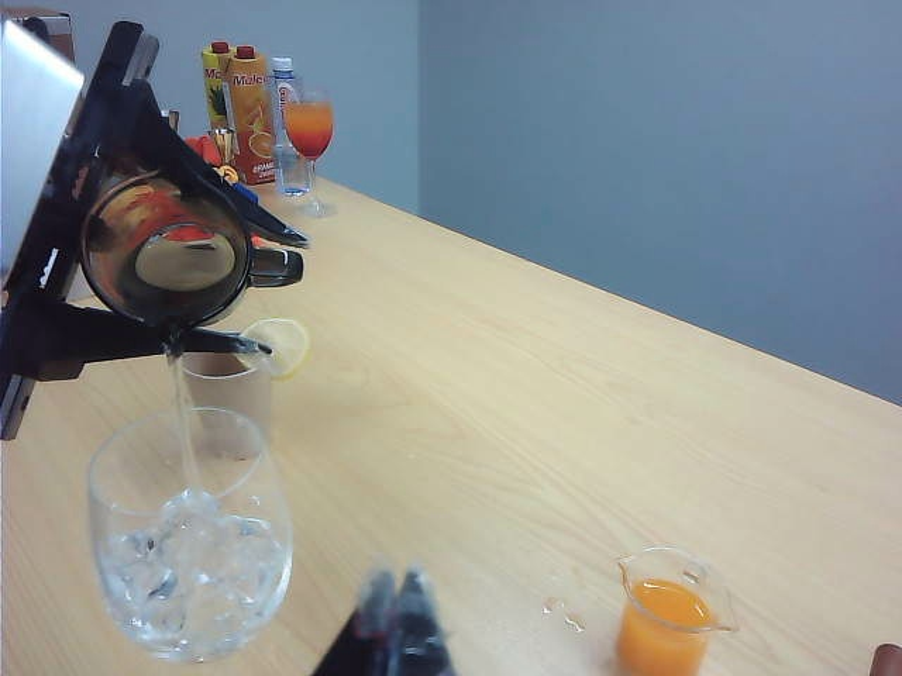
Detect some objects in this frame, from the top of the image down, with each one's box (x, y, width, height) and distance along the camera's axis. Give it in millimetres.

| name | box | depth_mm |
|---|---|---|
| yellow juice carton | [202, 41, 31, 87] | 1151 |
| yellow juice carton | [223, 45, 52, 139] | 1135 |
| clear plastic bottle | [271, 58, 39, 138] | 1154 |
| gold metal jigger | [207, 128, 28, 37] | 1147 |
| small beaker orange juice | [616, 546, 120, 130] | 382 |

